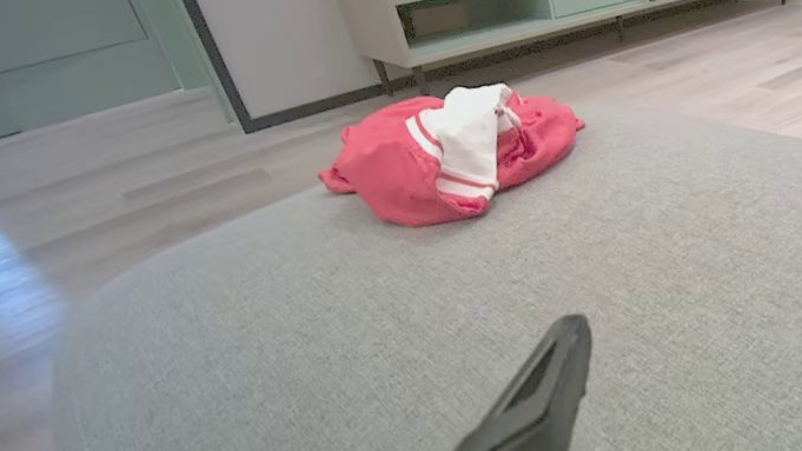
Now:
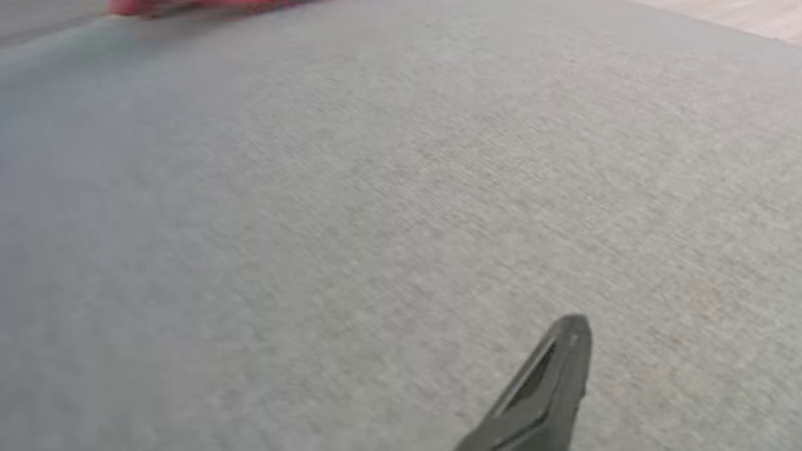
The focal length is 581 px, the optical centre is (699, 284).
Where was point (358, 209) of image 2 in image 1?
[763, 354]
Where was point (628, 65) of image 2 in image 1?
out of view
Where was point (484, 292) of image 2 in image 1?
out of view
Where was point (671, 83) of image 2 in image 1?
out of view
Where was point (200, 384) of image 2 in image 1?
out of view
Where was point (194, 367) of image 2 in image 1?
out of view
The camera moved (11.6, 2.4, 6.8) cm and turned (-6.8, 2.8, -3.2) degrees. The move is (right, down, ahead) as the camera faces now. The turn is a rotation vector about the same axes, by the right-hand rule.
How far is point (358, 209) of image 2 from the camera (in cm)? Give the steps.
Match in image 1: (763, 354)
Lens distortion: small
Without the rotation = (763, 354) rotated by (6.8, -2.8, 3.2) degrees = (732, 287)
Disparity in x = 732 - 358 = 374 px
Pixels from centre = 732 - 699 = 33 px
Depth = (focal length * move right - pixels from centre * move ahead) / disparity = (581 * 11.6 - 33 * 6.8) / 374 = (6739.6 - 224.4) / 374 = 6515.2 / 374 = 17.4 cm
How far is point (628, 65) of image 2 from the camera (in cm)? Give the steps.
Match in image 1: out of view, so can't triangulate
Estimated depth ≈ 26.2 cm
